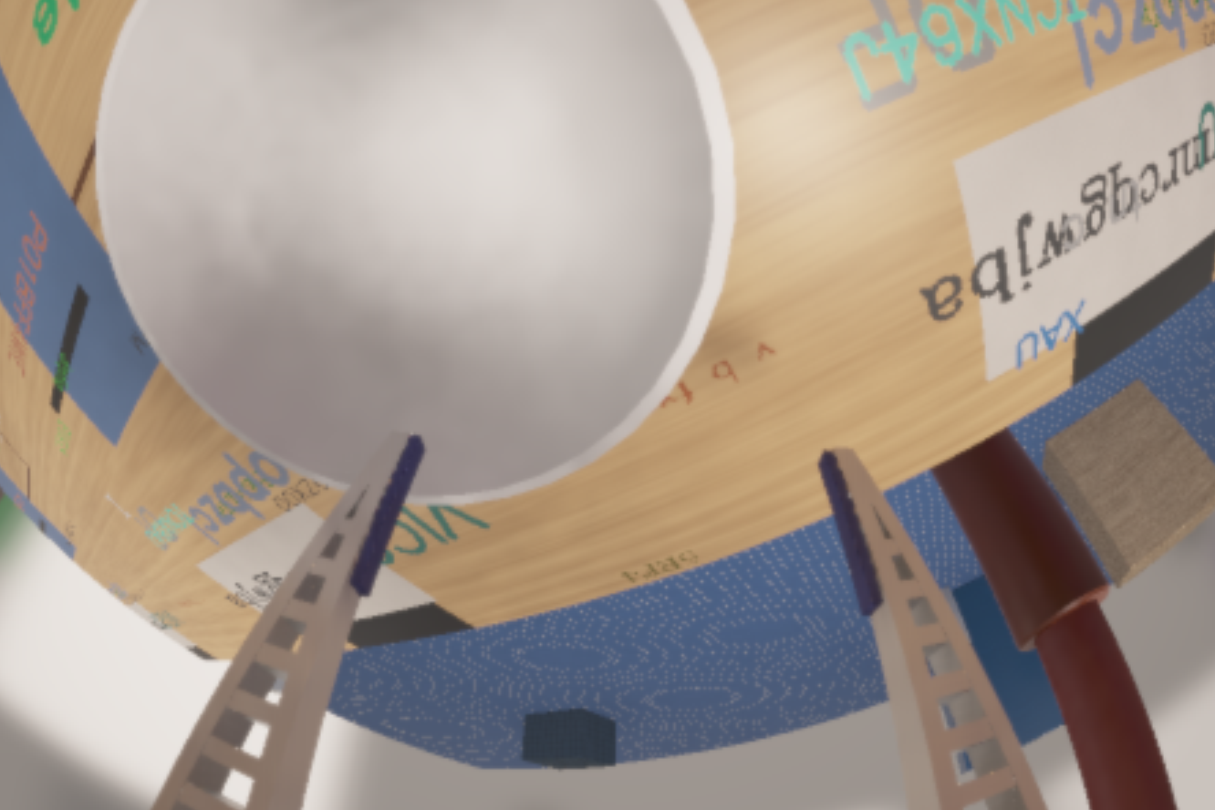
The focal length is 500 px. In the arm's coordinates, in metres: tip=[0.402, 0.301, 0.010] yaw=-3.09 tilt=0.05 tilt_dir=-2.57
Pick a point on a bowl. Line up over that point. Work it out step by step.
Bowl: at (417, 171)
Spot straight below the gripper: (619, 361)
Gap right in the image ≈ -0.042 m
Gap up in the image ≈ 0.048 m
Image right, in the arm's axes = (cos(yaw), sin(yaw)) = (cos(-3.09), sin(-3.09)) = (-0.999, -0.052)
Image up, in the arm's axes = (-sin(yaw), cos(yaw)) = (0.052, -0.999)
Move = gap right × image right + gap up × image up = -0.042 × (-0.999, -0.052) + 0.048 × (0.052, -0.999) = (0.044, -0.046) m
New position = tip + move = (0.402, 0.301) + (0.044, -0.046) = (0.446, 0.255) m
Distance to move = √(0.044² + (-0.046)²) = 0.064 m
Lined up before the move (within 0.02 m)? 0.064 ≥ 0.02, so no
